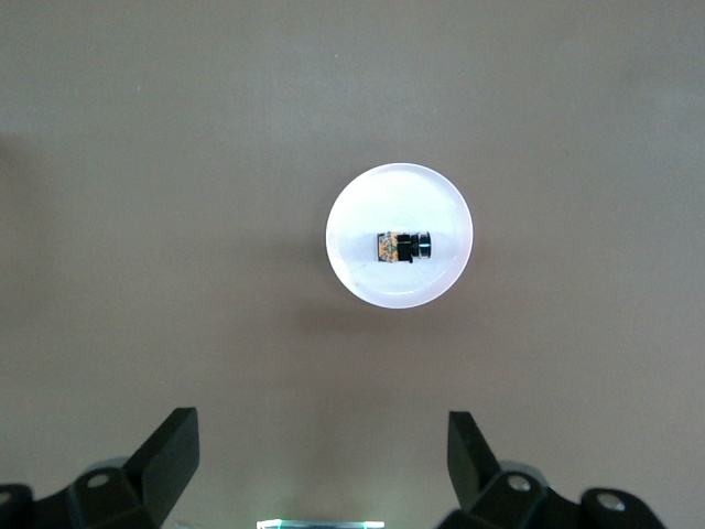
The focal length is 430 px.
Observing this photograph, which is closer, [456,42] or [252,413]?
[456,42]

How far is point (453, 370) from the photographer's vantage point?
1.961 feet

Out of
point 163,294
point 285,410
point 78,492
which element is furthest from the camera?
point 285,410

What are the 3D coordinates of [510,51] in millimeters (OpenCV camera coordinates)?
(186, -258, 507)

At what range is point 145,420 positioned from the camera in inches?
24.03

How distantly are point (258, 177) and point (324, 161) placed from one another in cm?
8.6

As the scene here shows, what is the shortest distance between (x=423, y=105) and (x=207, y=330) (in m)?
0.407

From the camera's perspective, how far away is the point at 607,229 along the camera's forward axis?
556mm

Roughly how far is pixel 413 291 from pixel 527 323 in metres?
0.165

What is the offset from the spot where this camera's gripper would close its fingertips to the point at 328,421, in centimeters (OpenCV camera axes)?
(-2.7, 16.4, 44.9)

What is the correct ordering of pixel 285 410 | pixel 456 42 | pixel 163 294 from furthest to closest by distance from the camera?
1. pixel 285 410
2. pixel 163 294
3. pixel 456 42

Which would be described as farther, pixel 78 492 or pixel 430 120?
pixel 430 120

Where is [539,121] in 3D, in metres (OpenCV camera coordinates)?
(0.228, -0.179, 0.525)

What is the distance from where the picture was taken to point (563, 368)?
1.963ft

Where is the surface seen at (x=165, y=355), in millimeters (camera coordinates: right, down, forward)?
(-263, 123, 588)

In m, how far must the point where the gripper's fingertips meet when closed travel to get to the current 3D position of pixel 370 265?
0.403

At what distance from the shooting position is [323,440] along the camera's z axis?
2.034 feet

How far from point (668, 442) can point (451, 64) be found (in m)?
0.623

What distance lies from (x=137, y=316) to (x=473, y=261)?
1.502 feet

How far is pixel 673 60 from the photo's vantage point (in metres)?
0.510

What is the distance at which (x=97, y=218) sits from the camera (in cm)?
54.6

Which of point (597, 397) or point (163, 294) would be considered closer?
point (163, 294)

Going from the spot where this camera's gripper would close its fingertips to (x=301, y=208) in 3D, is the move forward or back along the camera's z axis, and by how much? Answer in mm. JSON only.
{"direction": "forward", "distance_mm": 383}

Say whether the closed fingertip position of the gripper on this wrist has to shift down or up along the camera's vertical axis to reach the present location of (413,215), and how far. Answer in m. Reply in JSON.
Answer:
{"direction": "up", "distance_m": 0.125}

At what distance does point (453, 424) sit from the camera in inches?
5.51

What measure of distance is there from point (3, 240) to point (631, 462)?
93.5 centimetres

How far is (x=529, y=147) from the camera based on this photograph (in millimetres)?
532
